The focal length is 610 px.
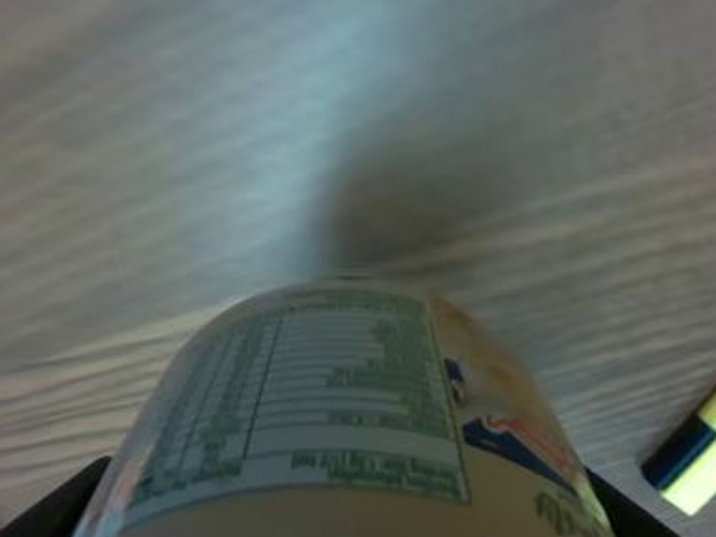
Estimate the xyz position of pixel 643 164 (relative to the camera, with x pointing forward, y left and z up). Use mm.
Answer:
(225, -105, 38)

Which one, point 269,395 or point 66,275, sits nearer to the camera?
point 269,395

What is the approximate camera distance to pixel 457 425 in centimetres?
7.1

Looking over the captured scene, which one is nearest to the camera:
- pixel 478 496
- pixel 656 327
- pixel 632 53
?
pixel 478 496

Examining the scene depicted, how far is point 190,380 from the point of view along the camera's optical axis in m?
0.08

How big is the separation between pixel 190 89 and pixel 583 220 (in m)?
0.15

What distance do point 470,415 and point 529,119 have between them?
6.82 inches

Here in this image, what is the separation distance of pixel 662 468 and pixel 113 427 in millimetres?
227

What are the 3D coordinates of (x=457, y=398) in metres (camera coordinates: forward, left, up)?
(0.075, -0.012, -0.016)

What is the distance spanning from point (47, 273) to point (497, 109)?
18.7cm

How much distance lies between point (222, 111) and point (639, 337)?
0.18 m

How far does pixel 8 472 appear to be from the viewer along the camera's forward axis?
263 mm

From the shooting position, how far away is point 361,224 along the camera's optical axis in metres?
0.23

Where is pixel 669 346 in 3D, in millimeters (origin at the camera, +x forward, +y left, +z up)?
(240, -122, -31)

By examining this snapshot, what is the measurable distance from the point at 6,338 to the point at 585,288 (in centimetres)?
23.5

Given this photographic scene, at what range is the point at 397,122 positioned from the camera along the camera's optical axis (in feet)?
0.74

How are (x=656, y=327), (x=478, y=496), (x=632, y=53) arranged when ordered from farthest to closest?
(x=656, y=327)
(x=632, y=53)
(x=478, y=496)

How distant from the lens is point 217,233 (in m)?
0.24

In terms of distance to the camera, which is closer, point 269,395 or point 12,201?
point 269,395

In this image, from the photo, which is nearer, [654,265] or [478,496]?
[478,496]

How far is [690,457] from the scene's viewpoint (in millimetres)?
237

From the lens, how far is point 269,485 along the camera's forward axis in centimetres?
6.0

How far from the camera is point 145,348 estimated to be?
0.25 metres
